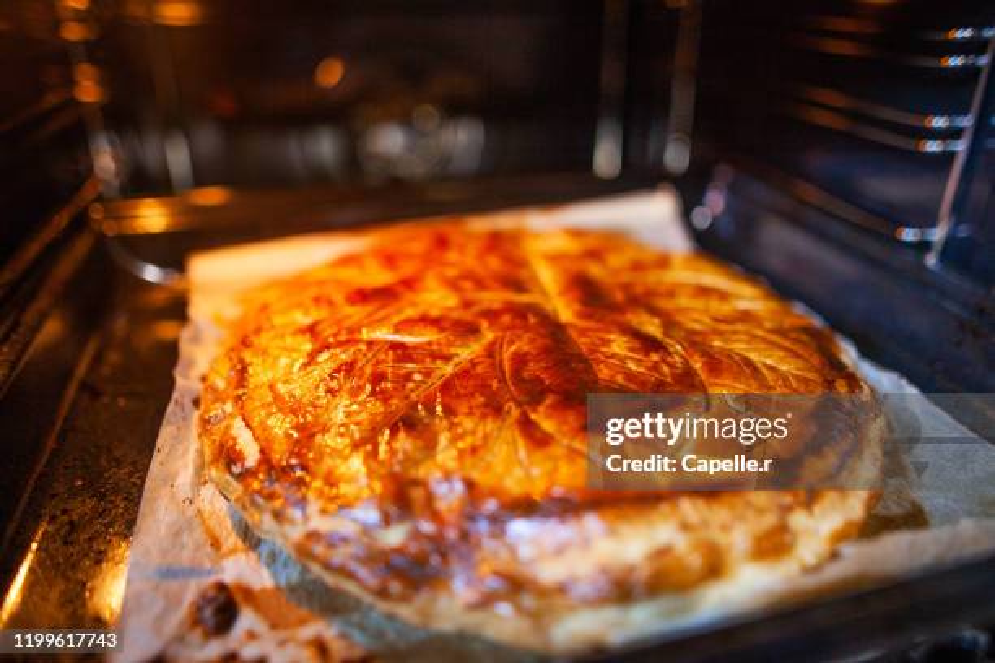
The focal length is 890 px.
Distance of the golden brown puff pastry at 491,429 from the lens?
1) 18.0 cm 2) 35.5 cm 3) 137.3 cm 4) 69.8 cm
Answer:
2) 35.5 cm
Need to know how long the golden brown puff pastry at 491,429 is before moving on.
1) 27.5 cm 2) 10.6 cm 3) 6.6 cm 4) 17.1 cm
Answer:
1) 27.5 cm
